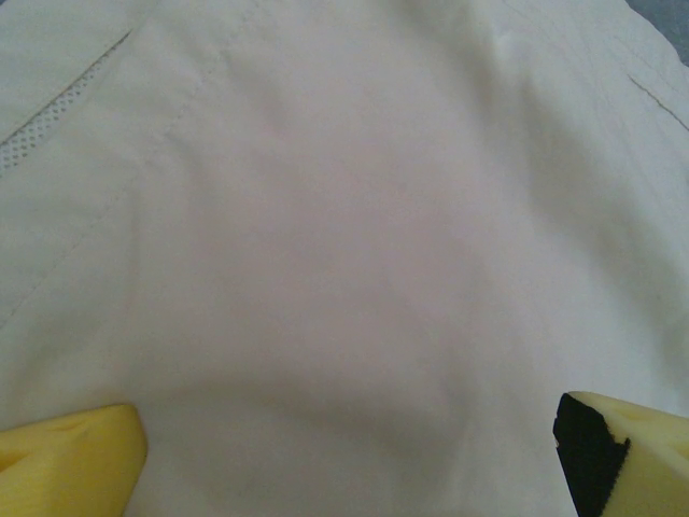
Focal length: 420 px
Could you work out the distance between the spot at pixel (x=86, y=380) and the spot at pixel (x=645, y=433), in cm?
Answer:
10.5 centimetres
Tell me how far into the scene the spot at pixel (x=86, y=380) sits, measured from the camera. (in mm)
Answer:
87 millimetres
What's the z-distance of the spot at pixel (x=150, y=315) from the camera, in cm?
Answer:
9.3 centimetres
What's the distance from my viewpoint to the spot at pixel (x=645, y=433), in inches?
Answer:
2.8 inches
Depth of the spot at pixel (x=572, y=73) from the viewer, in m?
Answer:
0.161 metres
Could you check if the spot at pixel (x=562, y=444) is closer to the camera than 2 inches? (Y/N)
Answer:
N
